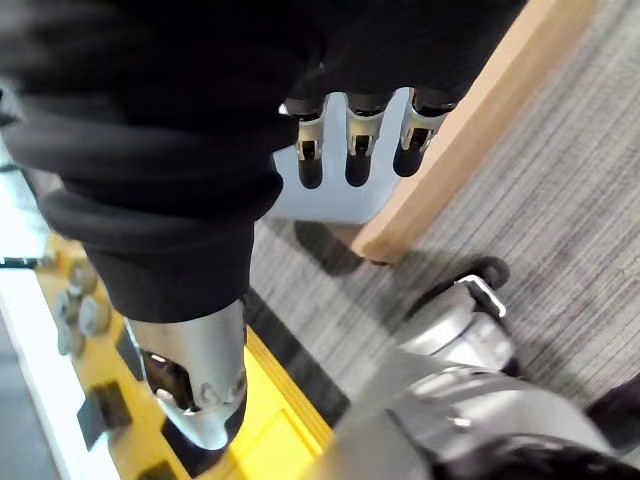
The straight-line distance between the grey carpet floor at <560, 191> and the surface at <452, 185> is 7 in.
The straight-line distance between the surface at <216, 275> and the surface at <408, 269> is 23 in.
Taking the surface at <215, 237> as the reference, the surface at <408, 269> is farther away by 21 in.
The actual distance between the surface at <574, 111> and the surface at <621, 333> is close to 14 in.
The distance between the lens and the grey carpet floor at <560, 191> is 20 in.
The surface at <621, 333> has a depth from the camera of 18 in.
The surface at <411, 393> sits deeper in the scene than the surface at <216, 275>, by 6 in.
